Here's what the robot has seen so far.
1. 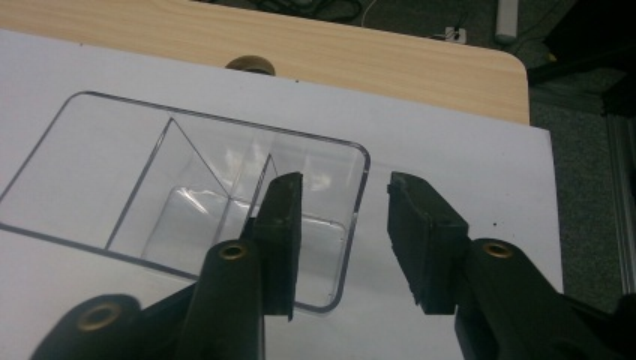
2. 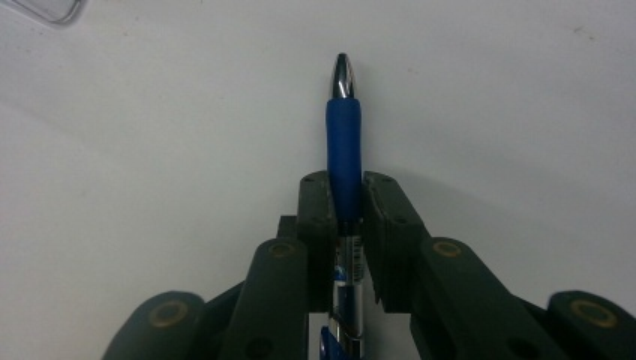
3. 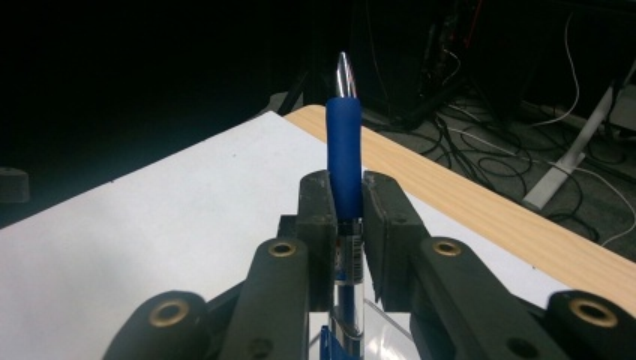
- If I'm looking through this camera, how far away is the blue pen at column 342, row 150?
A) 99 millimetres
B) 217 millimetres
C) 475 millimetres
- A
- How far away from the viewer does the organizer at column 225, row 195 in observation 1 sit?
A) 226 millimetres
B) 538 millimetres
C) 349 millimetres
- A
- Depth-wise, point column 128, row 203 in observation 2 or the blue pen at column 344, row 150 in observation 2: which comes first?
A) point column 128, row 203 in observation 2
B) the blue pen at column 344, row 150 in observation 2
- B
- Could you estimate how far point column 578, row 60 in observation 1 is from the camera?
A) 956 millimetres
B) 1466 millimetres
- A
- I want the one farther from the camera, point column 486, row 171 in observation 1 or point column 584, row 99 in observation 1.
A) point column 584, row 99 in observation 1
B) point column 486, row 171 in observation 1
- A
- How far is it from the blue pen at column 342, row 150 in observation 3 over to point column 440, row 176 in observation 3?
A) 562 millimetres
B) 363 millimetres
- B
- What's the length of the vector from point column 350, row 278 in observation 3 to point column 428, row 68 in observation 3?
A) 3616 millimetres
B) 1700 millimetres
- B
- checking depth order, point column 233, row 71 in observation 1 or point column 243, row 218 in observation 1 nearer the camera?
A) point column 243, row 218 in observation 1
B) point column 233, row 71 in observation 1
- A
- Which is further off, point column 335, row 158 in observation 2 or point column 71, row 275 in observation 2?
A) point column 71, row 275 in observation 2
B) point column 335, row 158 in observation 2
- A
